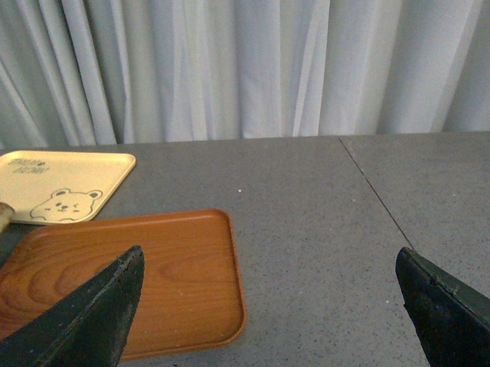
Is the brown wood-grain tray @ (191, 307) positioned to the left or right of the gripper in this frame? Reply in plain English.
To grasp the brown wood-grain tray @ (191, 307), the jaws have to slide left.
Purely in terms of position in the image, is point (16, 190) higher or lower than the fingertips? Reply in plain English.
In the image, point (16, 190) appears higher than the fingertips.
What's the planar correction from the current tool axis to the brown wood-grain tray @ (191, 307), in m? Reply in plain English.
The alignment correction needed for the brown wood-grain tray @ (191, 307) in the gripper's frame is 0.070 m left and 0.224 m down.
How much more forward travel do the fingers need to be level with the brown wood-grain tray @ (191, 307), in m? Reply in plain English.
The remaining forward travel before the fingers are even with the brown wood-grain tray @ (191, 307) is 0.156 m.
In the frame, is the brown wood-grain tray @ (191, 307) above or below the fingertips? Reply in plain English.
In the frame, the brown wood-grain tray @ (191, 307) is below the fingertips.
